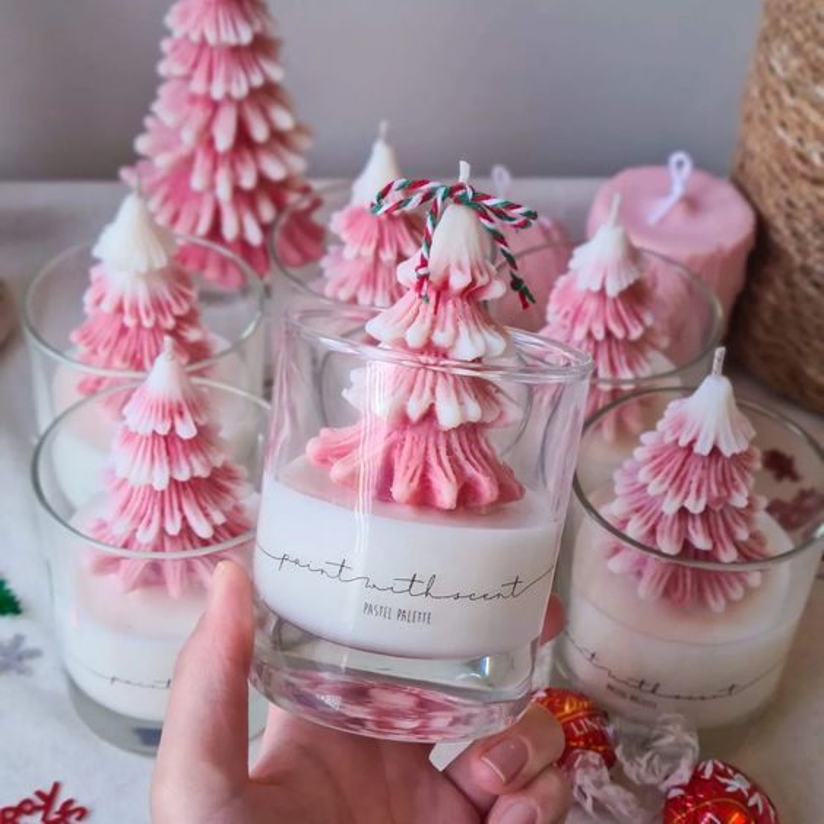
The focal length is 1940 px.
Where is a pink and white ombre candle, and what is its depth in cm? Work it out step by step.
Pixel: (415, 491)
Opposite edges: (380, 732), (463, 171)
Apparent size = sqrt((463 - 380)^2 + (732 - 171)^2) = 567 px
True size: about 14.2 cm
Depth = focal length * true size / apparent size = 1940 * 14.2 / 567 = 48.6 cm
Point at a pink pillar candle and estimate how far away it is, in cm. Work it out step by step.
Pixel: (684, 219)
Opposite edges: (614, 177), (745, 257)
Apparent size = sqrt((745 - 614)^2 + (257 - 177)^2) = 153 px
True size: about 5.8 cm
Depth = focal length * true size / apparent size = 1940 * 5.8 / 153 = 73.5 cm
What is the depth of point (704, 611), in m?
0.587
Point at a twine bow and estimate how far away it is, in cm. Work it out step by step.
Pixel: (462, 197)
Opposite edges: (383, 187), (533, 297)
Apparent size = sqrt((533 - 383)^2 + (297 - 187)^2) = 186 px
True size: about 4.6 cm
Depth = focal length * true size / apparent size = 1940 * 4.6 / 186 = 48.0 cm
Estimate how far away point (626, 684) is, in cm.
59.5
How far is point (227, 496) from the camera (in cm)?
58.3
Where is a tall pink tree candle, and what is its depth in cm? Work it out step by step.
Pixel: (149, 525)
Opposite edges: (111, 709), (170, 338)
Apparent size = sqrt((170 - 111)^2 + (709 - 338)^2) = 376 px
True size: about 11.1 cm
Depth = focal length * true size / apparent size = 1940 * 11.1 / 376 = 57.3 cm
